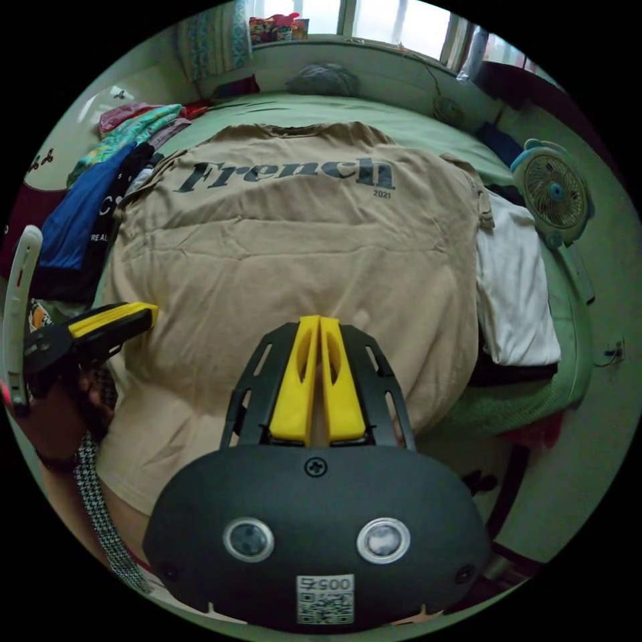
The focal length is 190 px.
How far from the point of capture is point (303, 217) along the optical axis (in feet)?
0.719

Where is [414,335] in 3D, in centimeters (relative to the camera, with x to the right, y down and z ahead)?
(9.2, 0.9, 17.5)

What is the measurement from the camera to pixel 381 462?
4.5 centimetres

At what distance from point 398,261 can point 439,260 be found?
5.1cm

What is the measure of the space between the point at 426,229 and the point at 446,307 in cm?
11.1

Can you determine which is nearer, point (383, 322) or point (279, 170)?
point (383, 322)

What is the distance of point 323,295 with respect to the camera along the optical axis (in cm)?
18.9

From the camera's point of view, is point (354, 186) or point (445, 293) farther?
point (354, 186)

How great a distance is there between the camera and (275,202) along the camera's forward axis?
220 mm

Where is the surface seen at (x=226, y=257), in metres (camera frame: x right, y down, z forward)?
(-0.117, -0.083, 0.199)

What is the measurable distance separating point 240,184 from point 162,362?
28.0 cm

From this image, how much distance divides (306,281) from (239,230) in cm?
12.2

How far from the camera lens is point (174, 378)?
0.176 meters

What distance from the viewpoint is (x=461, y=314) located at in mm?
165

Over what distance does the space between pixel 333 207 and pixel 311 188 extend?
1.84 inches

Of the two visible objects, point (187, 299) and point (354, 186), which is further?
point (354, 186)

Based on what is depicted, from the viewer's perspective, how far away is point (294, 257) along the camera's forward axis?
204 millimetres

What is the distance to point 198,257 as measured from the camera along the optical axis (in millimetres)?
199

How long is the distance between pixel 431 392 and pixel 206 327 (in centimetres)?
24.1

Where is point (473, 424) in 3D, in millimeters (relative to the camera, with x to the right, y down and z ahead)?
(204, 133, 182)

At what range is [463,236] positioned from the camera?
0.587 ft
